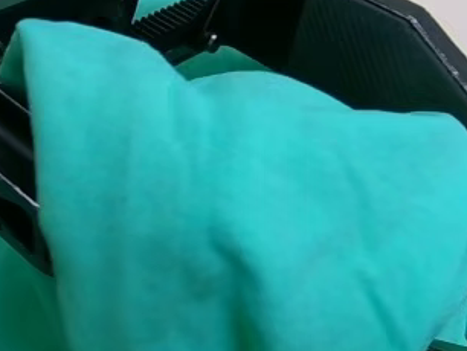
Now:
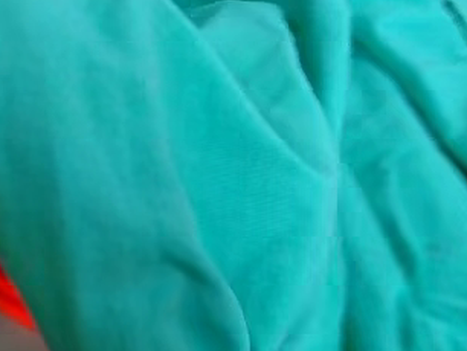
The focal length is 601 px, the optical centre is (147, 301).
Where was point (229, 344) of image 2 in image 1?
moved
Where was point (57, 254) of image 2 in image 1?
moved
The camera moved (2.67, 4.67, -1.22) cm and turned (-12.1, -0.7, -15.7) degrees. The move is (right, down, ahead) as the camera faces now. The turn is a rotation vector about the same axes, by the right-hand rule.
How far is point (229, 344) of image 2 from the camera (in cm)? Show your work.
In image 1: it moved, so can't triangulate
Depth ≈ 6.5 cm
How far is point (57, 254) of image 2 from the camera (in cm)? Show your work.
In image 1: it moved, so can't triangulate
Depth ≈ 6.3 cm
